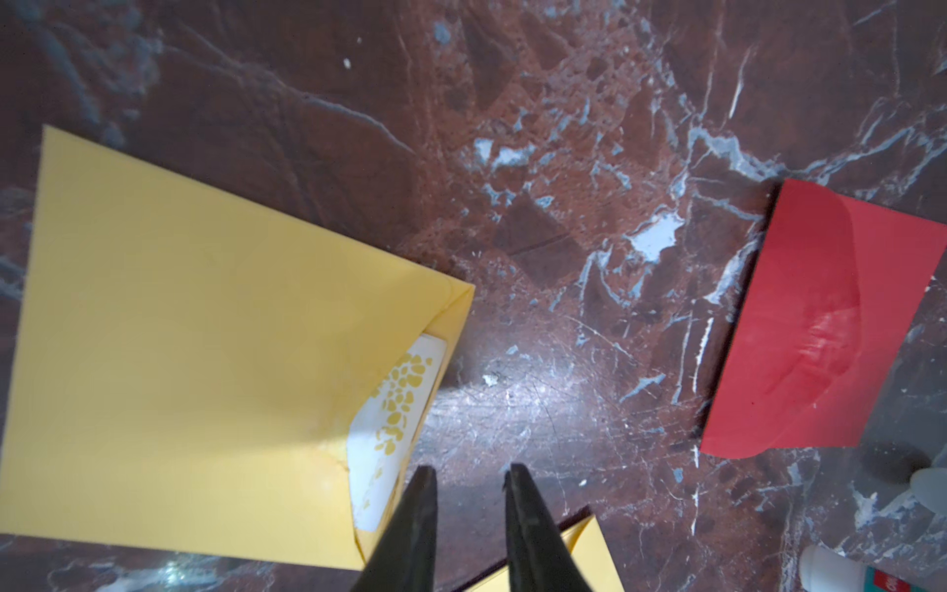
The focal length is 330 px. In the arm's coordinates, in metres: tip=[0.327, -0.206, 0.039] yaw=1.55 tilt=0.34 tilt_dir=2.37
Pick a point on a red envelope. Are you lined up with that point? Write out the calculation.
Red envelope: pixel (850, 257)
Spot straight below the gripper: (454, 424)
Gap right in the image ≈ 0.138 m
Gap up in the image ≈ 0.055 m
Image right, in the arm's axes = (cos(yaw), sin(yaw)) = (cos(1.55), sin(1.55)) = (0.021, 1.000)
Image up, in the arm's axes = (-sin(yaw), cos(yaw)) = (-1.000, 0.021)
Move = gap right · image right + gap up · image up = 0.138 · (0.021, 1.000) + 0.055 · (-1.000, 0.021) = (-0.052, 0.139) m
New position = tip + move = (0.327, -0.206) + (-0.052, 0.139) = (0.275, -0.067) m
Distance to move = √((-0.052)² + 0.139²) = 0.148 m
Lined up (within 0.02 m)? 0.148 ≥ 0.02, so no
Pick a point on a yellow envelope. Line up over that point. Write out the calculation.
Yellow envelope: pixel (215, 327)
Spot straight below the gripper: (454, 424)
Gap right in the image ≈ -0.065 m
Gap up in the image ≈ 0.045 m
Image right, in the arm's axes = (cos(yaw), sin(yaw)) = (cos(1.55), sin(1.55)) = (0.021, 1.000)
Image up, in the arm's axes = (-sin(yaw), cos(yaw)) = (-1.000, 0.021)
Move = gap right · image right + gap up · image up = -0.065 · (0.021, 1.000) + 0.045 · (-1.000, 0.021) = (-0.046, -0.064) m
New position = tip + move = (0.327, -0.206) + (-0.046, -0.064) = (0.281, -0.270) m
Distance to move = √((-0.046)² + (-0.064)²) = 0.079 m
Lined up before the move (within 0.02 m)? 0.079 ≥ 0.02, so no
